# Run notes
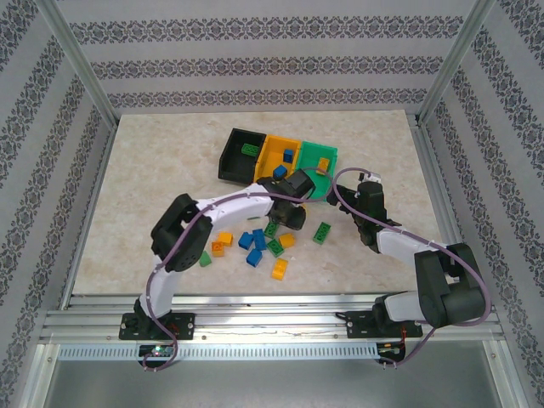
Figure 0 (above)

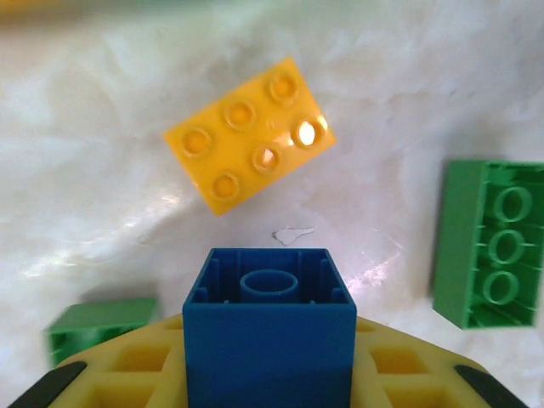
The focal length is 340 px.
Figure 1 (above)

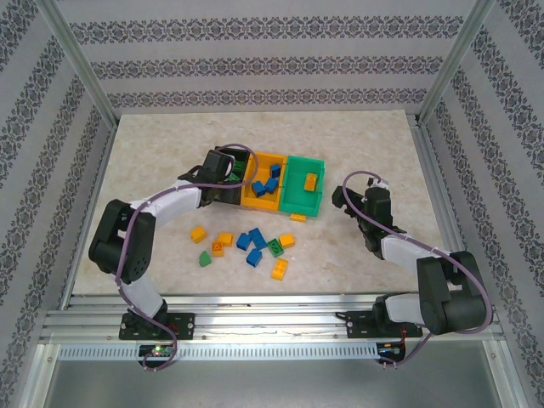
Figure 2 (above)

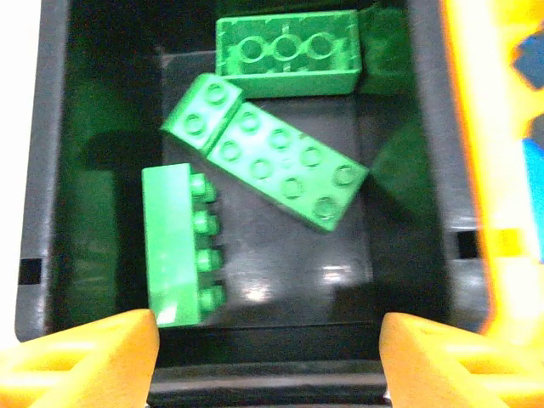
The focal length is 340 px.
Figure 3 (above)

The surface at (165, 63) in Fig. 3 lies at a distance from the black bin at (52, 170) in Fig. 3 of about 4 in.
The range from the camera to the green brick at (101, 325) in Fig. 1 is 4 in.
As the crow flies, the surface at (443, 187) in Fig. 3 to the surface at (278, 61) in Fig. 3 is 4 in.
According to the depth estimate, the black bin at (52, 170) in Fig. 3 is 4 in from the camera.
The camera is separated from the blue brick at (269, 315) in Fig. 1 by 2 in.
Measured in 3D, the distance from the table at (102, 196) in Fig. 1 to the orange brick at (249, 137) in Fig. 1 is 2 in.
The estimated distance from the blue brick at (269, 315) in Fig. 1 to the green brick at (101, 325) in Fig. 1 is 3 in.
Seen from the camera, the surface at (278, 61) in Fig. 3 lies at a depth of 6 in.
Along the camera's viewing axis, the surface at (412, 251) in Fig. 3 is 4 in out.
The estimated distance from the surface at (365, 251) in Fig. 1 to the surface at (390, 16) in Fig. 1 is 4 in.
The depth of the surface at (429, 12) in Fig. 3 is 4 in.
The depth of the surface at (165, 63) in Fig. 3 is 7 in.
